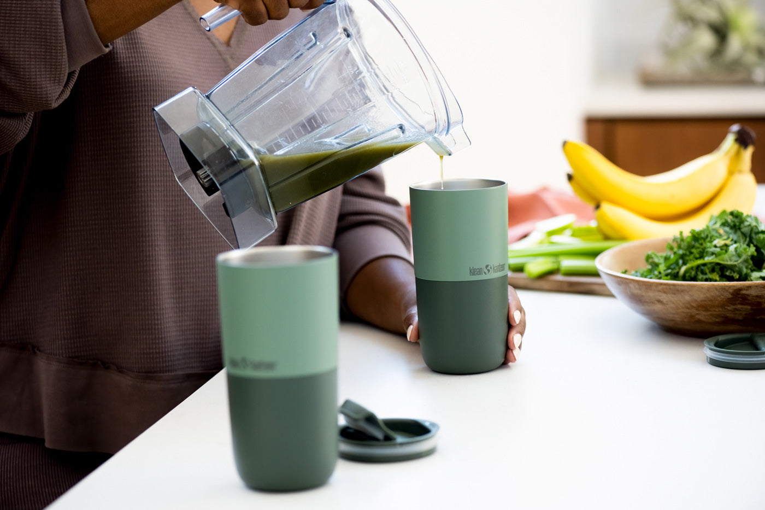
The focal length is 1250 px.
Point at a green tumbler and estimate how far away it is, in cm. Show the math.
Pixel: (281, 363)
Endpoints: (276, 248), (288, 489)
Span in the image = √((288 − 276)² + (489 − 248)²) = 241 px
Physical span ≈ 15.8 cm
Distance from the camera = focal length × physical span ÷ span in the image = 1250 × 15.8 ÷ 241 = 82.0 cm
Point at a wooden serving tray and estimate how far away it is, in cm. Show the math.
Pixel: (560, 283)
Endpoints: (507, 280), (607, 287)
Span in the image = √((607 − 507)² + (287 − 280)²) = 100 px
Physical span ≈ 10.3 cm
Distance from the camera = focal length × physical span ÷ span in the image = 1250 × 10.3 ÷ 100 = 128.8 cm
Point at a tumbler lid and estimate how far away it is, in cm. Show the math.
Pixel: (383, 437)
Endpoints: (339, 431), (435, 443)
Span in the image = √((435 − 339)² + (443 − 431)²) = 97 px
Physical span ≈ 6.8 cm
Distance from the camera = focal length × physical span ÷ span in the image = 1250 × 6.8 ÷ 97 = 87.6 cm
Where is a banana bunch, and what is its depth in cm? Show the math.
Pixel: (665, 188)
Endpoints: (577, 194), (755, 181)
Span in the image = √((755 − 577)² + (194 − 181)²) = 178 px
Physical span ≈ 20.6 cm
Distance from the camera = focal length × physical span ÷ span in the image = 1250 × 20.6 ÷ 178 = 144.7 cm
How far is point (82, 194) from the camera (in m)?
1.139
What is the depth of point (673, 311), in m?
1.066
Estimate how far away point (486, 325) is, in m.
0.991
